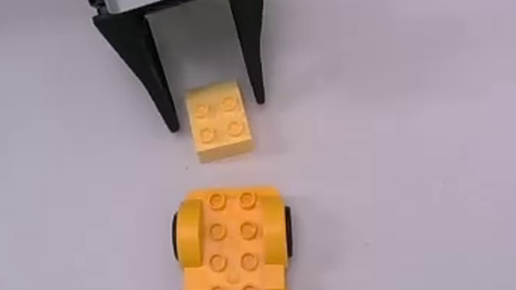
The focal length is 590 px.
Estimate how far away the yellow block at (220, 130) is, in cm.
34.6
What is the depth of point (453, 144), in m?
0.330
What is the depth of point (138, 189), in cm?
33.8
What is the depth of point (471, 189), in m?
0.318
